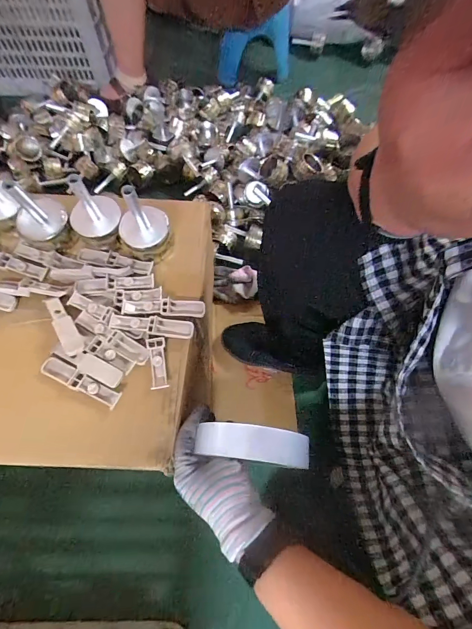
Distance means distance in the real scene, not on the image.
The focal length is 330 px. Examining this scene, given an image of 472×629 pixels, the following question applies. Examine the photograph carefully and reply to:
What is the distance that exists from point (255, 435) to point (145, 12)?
3.813 feet

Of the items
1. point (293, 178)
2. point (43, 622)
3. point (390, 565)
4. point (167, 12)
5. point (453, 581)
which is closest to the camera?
point (453, 581)

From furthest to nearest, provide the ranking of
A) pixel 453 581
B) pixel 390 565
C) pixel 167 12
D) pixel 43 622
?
pixel 167 12 → pixel 43 622 → pixel 390 565 → pixel 453 581

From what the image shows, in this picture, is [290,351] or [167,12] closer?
[290,351]

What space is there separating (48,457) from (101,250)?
252 mm

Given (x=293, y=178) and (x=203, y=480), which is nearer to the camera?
(x=203, y=480)

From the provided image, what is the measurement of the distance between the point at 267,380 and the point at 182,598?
1.383 feet

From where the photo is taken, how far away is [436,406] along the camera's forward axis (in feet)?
1.102

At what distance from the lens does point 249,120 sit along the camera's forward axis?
0.986m

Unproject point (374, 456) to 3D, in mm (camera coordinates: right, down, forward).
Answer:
(171, 175, 407)

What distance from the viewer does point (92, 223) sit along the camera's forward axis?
419 mm

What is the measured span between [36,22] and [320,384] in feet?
4.031

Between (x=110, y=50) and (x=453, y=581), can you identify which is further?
(x=110, y=50)

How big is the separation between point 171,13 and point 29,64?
46.8 cm

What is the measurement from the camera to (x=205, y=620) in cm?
58.0

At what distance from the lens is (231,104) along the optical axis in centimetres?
98.6

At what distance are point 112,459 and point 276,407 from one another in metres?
0.403

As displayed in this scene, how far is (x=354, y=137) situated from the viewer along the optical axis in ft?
2.737

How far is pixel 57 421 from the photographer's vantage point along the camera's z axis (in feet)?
1.189

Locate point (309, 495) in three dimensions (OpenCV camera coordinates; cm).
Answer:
(9.1, 22.4, 40.9)

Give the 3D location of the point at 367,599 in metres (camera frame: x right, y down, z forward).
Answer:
(0.106, 0.231, 0.268)

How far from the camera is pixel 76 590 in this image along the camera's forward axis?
1.923 feet

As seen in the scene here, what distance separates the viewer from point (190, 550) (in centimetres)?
62.9
